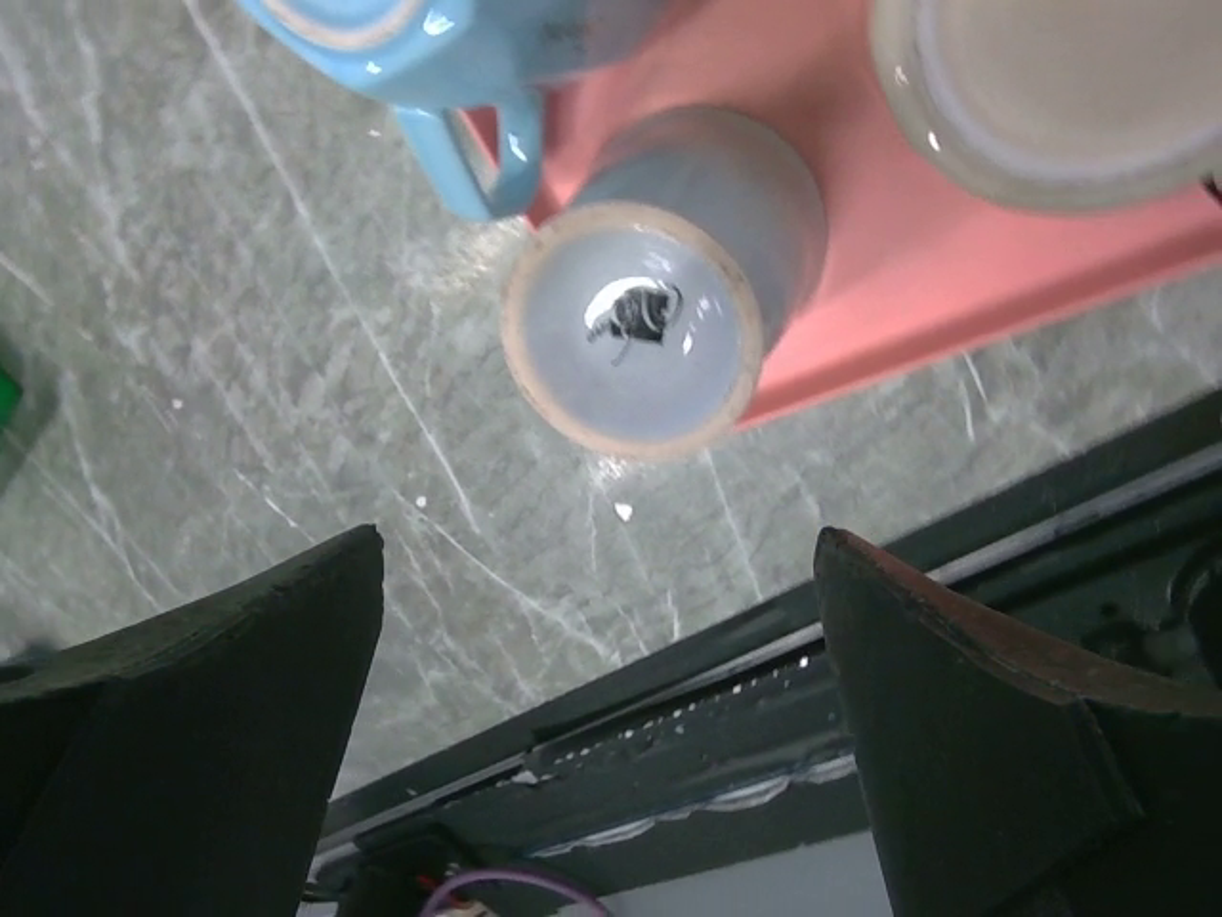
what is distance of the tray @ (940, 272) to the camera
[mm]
243 mm

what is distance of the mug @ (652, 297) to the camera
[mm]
178 mm

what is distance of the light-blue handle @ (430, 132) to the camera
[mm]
184 mm

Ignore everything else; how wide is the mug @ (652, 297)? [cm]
6 cm

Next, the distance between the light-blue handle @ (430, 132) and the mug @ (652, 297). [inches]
3 in

